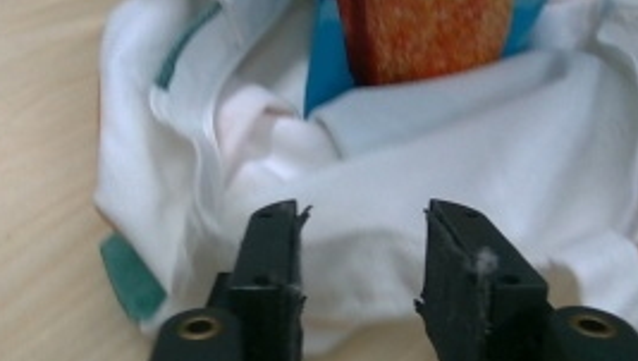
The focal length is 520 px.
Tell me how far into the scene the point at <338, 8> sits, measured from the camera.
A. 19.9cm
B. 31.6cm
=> A
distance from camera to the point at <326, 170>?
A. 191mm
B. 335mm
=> A
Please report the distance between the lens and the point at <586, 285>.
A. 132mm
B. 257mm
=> A
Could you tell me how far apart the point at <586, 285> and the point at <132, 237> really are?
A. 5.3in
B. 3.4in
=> A
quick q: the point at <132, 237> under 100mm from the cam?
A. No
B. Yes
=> A
